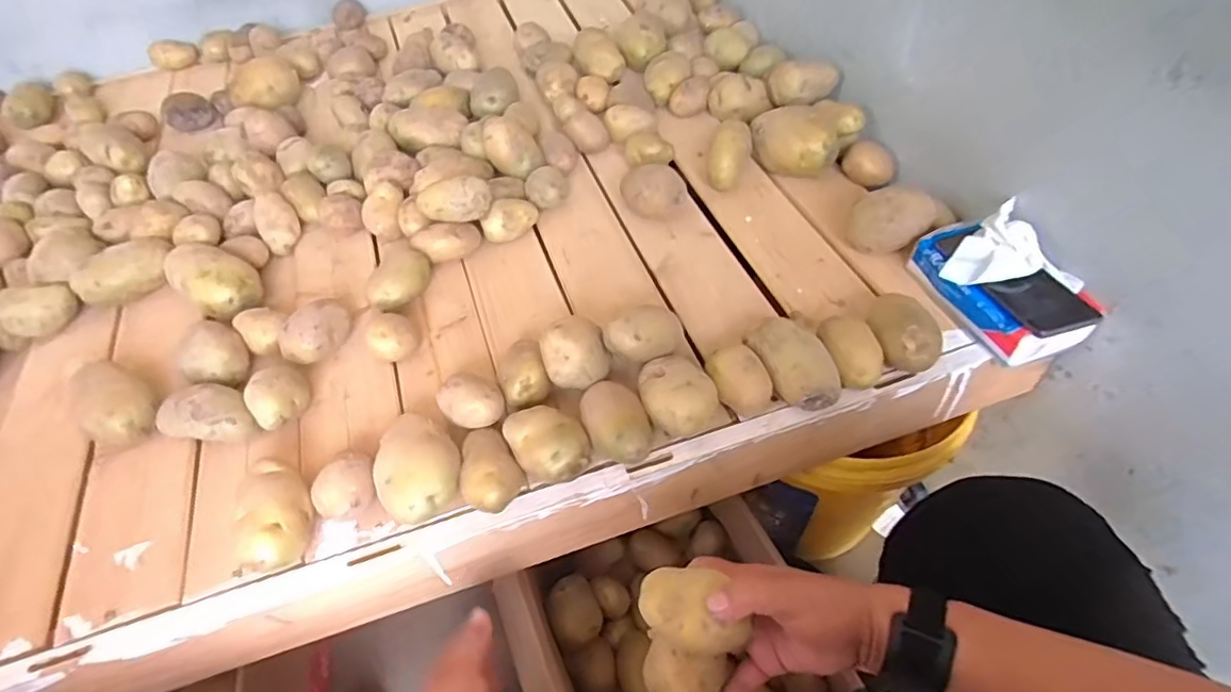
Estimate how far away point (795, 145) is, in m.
0.745
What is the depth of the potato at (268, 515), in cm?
52.1
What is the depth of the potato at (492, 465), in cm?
53.9
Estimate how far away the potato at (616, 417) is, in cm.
55.0
